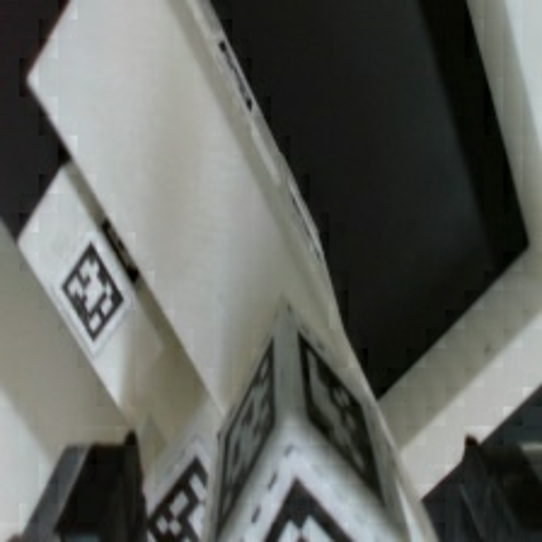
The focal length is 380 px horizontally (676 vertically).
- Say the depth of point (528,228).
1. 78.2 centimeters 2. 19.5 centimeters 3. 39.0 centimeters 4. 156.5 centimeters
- 2
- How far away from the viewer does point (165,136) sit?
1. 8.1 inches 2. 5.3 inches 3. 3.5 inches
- 3
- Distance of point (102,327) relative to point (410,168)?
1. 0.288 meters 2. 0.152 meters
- 2
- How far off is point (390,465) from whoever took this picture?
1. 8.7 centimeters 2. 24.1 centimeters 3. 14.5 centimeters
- 1
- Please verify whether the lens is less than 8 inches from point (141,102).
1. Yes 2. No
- 1
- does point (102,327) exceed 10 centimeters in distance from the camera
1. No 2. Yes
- 2
